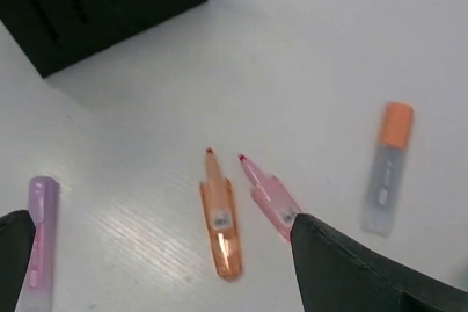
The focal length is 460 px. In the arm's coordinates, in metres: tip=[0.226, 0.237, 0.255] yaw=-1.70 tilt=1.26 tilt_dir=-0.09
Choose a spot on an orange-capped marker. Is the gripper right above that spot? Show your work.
Orange-capped marker: pixel (379, 209)
Going straight down, the gripper lands at: (209, 299)
Offset right in the picture ≈ 0.143 m
Offset up in the picture ≈ 0.071 m
Picture right, in the arm's axes = (cos(yaw), sin(yaw)) = (cos(-1.70), sin(-1.70)) = (-0.129, -0.992)
Picture up, in the arm's axes = (-sin(yaw), cos(yaw)) = (0.992, -0.129)
Move = offset right · picture right + offset up · picture up = 0.143 · (-0.129, -0.992) + 0.071 · (0.992, -0.129) = (0.052, -0.151) m
Target = tip + move = (0.226, 0.237) + (0.052, -0.151) = (0.278, 0.086) m
Distance to move = √(0.052² + (-0.151)²) = 0.160 m
Lined up (within 0.02 m)? 0.160 ≥ 0.02, so no
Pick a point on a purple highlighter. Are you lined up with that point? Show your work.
Purple highlighter: pixel (36, 302)
Going straight down, the gripper lands at: (209, 299)
Offset right in the picture ≈ -0.143 m
Offset up in the picture ≈ -0.002 m
Picture right, in the arm's axes = (cos(yaw), sin(yaw)) = (cos(-1.70), sin(-1.70)) = (-0.129, -0.992)
Picture up, in the arm's axes = (-sin(yaw), cos(yaw)) = (0.992, -0.129)
Move = offset right · picture right + offset up · picture up = -0.143 · (-0.129, -0.992) + (-0.002) · (0.992, -0.129) = (0.016, 0.142) m
Target = tip + move = (0.226, 0.237) + (0.016, 0.142) = (0.242, 0.379) m
Distance to move = √(0.016² + 0.142²) = 0.143 m
Lined up (within 0.02 m)? 0.143 ≥ 0.02, so no
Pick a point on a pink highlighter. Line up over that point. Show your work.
Pink highlighter: pixel (271, 195)
Going straight down, the gripper lands at: (209, 299)
Offset right in the picture ≈ 0.055 m
Offset up in the picture ≈ 0.083 m
Picture right, in the arm's axes = (cos(yaw), sin(yaw)) = (cos(-1.70), sin(-1.70)) = (-0.129, -0.992)
Picture up, in the arm's axes = (-sin(yaw), cos(yaw)) = (0.992, -0.129)
Move = offset right · picture right + offset up · picture up = 0.055 · (-0.129, -0.992) + 0.083 · (0.992, -0.129) = (0.075, -0.065) m
Target = tip + move = (0.226, 0.237) + (0.075, -0.065) = (0.301, 0.172) m
Distance to move = √(0.075² + (-0.065)²) = 0.099 m
Already lined up (within 0.02 m)? 0.099 ≥ 0.02, so no
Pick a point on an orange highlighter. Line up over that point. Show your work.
Orange highlighter: pixel (217, 193)
Going straight down, the gripper lands at: (209, 299)
Offset right in the picture ≈ 0.009 m
Offset up in the picture ≈ 0.086 m
Picture right, in the arm's axes = (cos(yaw), sin(yaw)) = (cos(-1.70), sin(-1.70)) = (-0.129, -0.992)
Picture up, in the arm's axes = (-sin(yaw), cos(yaw)) = (0.992, -0.129)
Move = offset right · picture right + offset up · picture up = 0.009 · (-0.129, -0.992) + 0.086 · (0.992, -0.129) = (0.084, -0.020) m
Target = tip + move = (0.226, 0.237) + (0.084, -0.020) = (0.310, 0.217) m
Distance to move = √(0.084² + (-0.020)²) = 0.086 m
Already lined up (within 0.02 m)? 0.086 ≥ 0.02, so no
